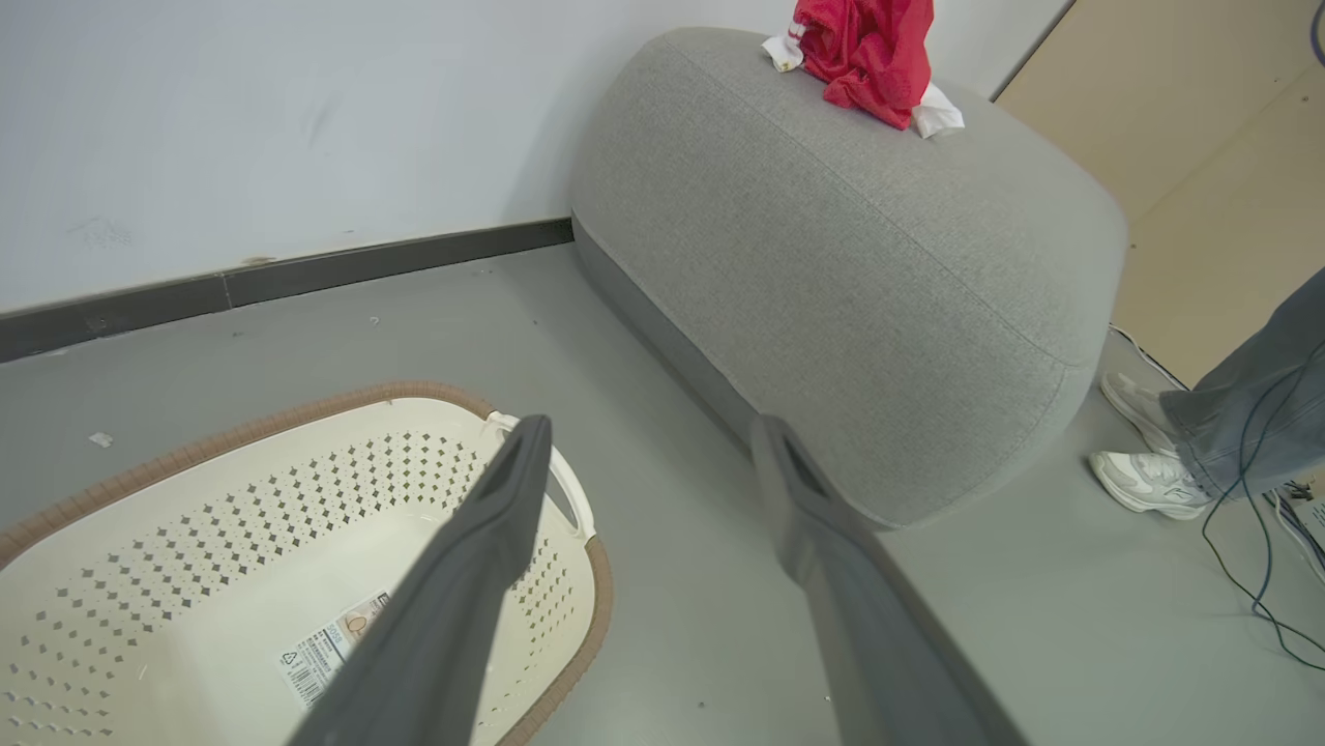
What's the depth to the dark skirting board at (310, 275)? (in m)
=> Approximately 0.528 meters.
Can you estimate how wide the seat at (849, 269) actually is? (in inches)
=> 13.9 inches wide.
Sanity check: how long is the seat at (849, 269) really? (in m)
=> I'd put the seat at (849, 269) at 0.534 meters.
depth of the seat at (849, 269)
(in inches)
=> About 16.5 inches.
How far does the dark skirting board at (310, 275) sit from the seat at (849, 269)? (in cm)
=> Around 53.1 centimeters, point to point.
